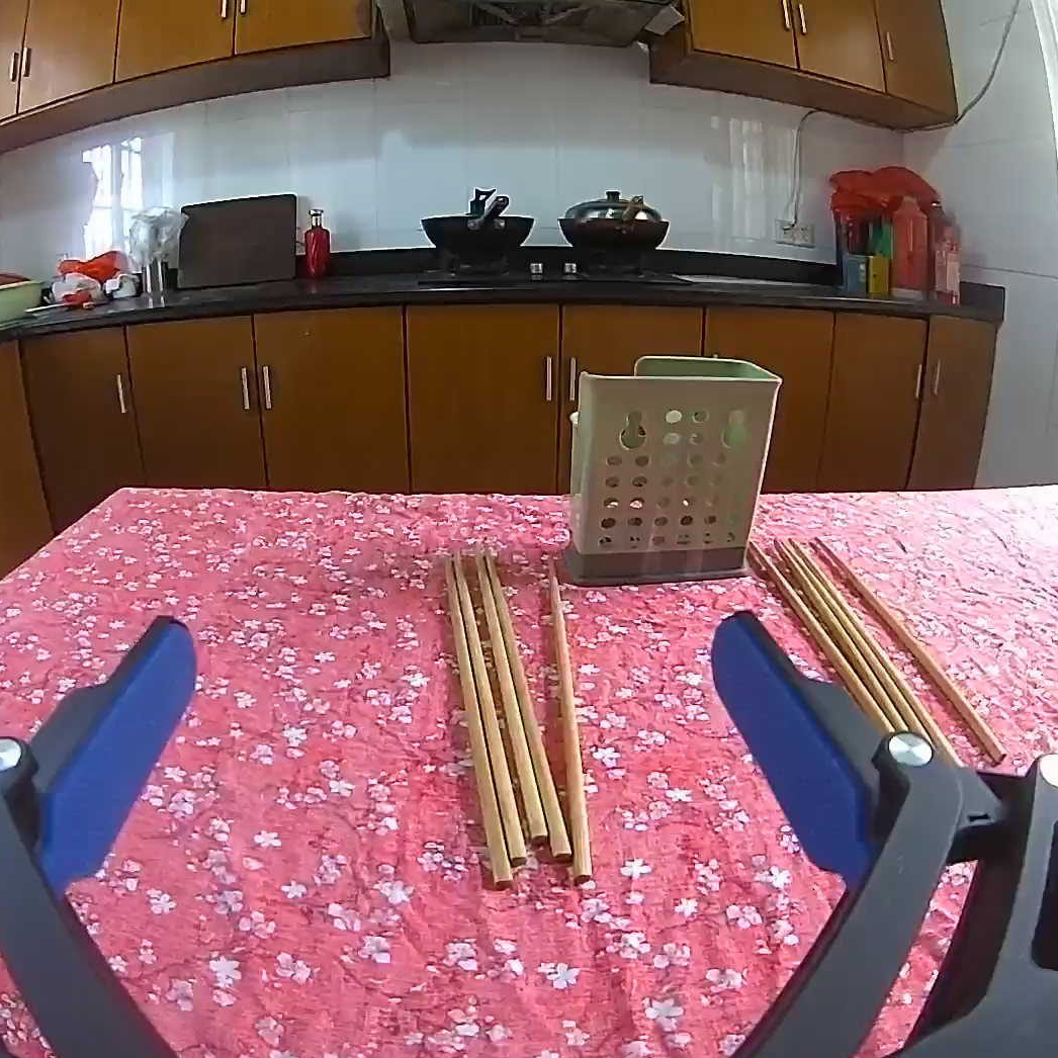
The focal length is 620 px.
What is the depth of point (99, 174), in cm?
187.7
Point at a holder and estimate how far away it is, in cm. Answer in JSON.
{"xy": [669, 483], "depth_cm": 38.7}
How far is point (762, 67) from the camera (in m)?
1.471
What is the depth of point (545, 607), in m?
0.386
